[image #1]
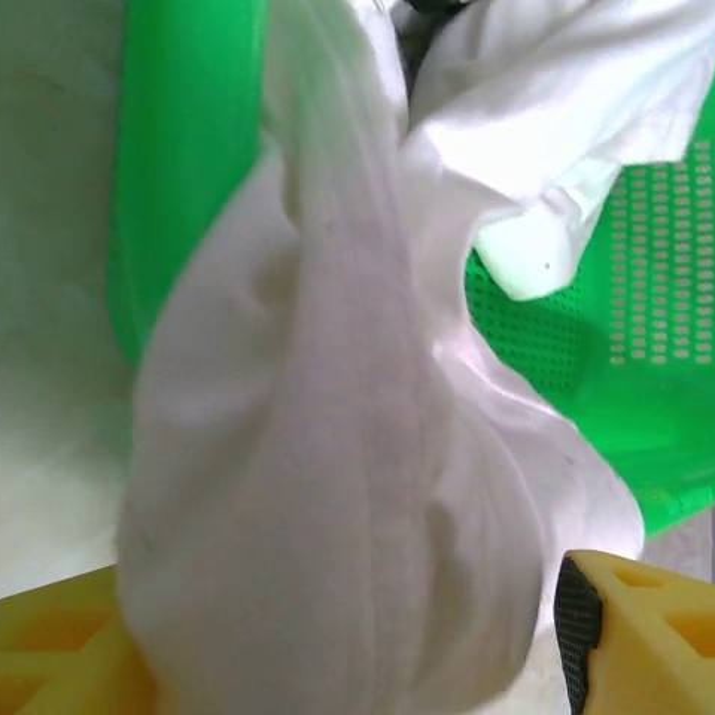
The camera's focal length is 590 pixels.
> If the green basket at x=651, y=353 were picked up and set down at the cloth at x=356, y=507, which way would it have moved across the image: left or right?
Left.
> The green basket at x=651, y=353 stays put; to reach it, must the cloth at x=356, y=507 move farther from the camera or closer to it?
Farther.
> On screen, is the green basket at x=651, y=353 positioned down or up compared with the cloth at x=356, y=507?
Up.
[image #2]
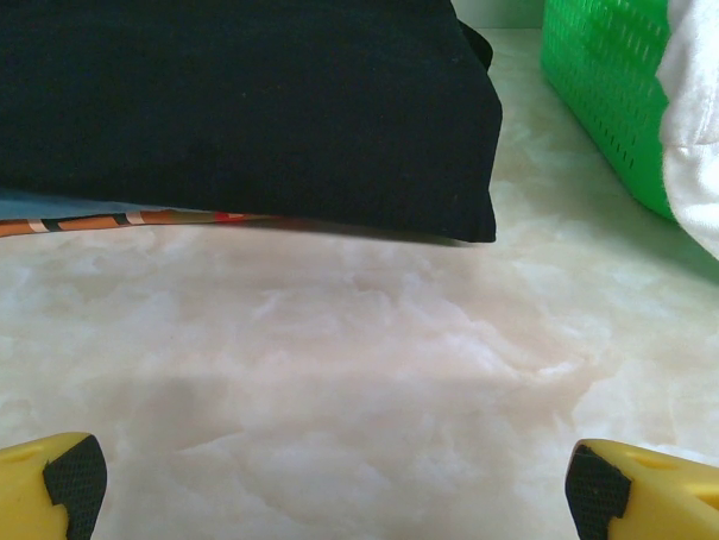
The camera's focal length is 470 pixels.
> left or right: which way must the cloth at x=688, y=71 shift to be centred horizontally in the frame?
Left.
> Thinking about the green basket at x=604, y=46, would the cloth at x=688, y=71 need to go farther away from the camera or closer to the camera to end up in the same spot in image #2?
Farther.
